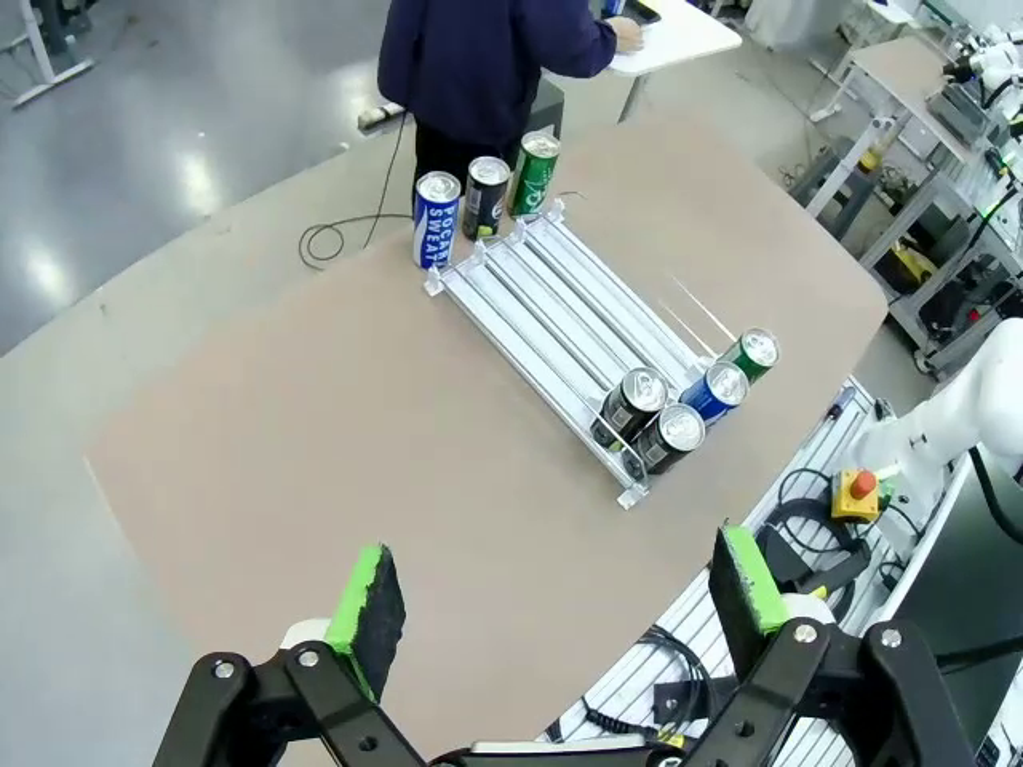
Scanning the photo from top to bottom, do you reach the green can @ (541, 151) before the blue can @ (720, 392)?
Answer: yes
Suppose a robot drags the blue can @ (720, 392) a little to the left. Relative to the image, is that away from the centre or toward the centre?
Answer: toward the centre
Suppose a haze effect is added that grows stronger toward the bottom of the picture; which of the blue can @ (720, 392) or the green can @ (541, 151) looks hazier?
Answer: the blue can
